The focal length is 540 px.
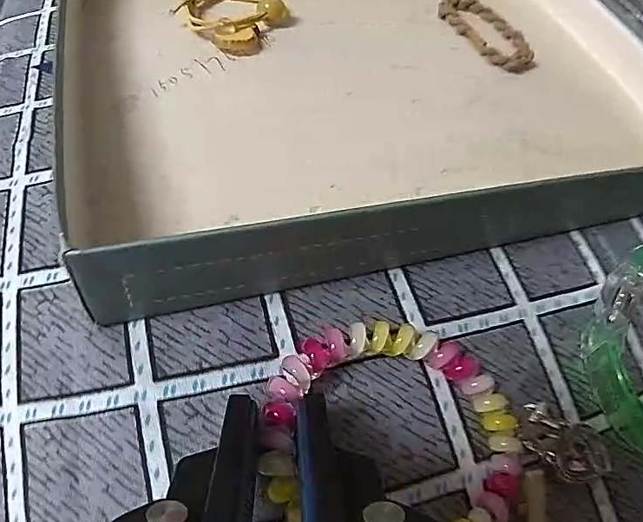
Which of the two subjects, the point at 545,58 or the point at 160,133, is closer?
the point at 160,133

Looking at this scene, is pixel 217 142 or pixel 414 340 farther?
pixel 217 142

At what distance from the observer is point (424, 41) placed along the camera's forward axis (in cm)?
24.2

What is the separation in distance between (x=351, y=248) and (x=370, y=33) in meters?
0.140

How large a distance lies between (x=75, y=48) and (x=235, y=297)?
127 millimetres

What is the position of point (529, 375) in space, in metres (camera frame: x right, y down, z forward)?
(0.063, 0.034, 0.150)

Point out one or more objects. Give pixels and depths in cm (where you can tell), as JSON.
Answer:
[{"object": "grey tray", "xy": [360, 257], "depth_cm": 15.2}, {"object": "brown braided bracelet", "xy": [486, 32]}, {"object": "gold bracelet", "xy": [234, 23]}]

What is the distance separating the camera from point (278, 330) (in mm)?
147

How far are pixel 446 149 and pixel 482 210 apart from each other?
56mm

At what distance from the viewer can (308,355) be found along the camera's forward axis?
0.140m

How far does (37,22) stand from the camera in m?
0.223

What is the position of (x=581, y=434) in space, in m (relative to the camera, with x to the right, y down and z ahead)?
(0.078, 0.050, 0.139)

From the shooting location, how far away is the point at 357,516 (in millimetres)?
76

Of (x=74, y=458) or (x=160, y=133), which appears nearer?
(x=74, y=458)

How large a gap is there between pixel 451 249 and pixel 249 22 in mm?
132

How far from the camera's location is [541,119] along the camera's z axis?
8.74 inches

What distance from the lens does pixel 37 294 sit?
143 millimetres

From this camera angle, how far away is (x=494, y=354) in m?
0.153
